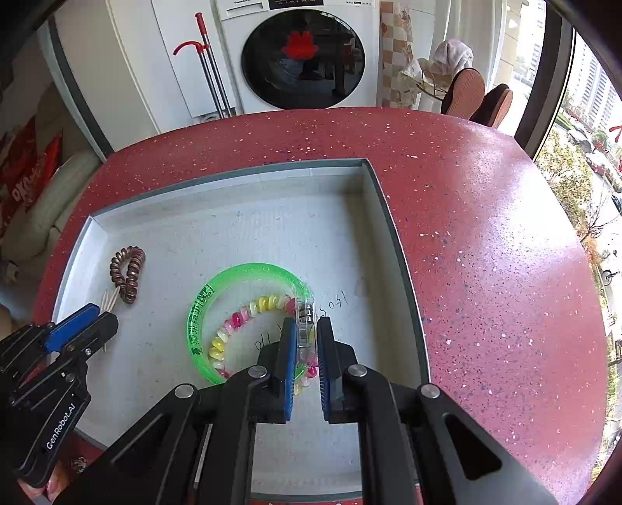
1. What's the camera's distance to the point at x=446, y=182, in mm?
~198 mm
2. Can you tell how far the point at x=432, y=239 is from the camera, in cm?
~16.8 cm
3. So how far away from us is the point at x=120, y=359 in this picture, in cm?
~13.7 cm
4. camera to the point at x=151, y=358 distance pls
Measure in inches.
~5.4 in
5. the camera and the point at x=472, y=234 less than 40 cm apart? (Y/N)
Y
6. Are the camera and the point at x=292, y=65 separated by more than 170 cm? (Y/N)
N
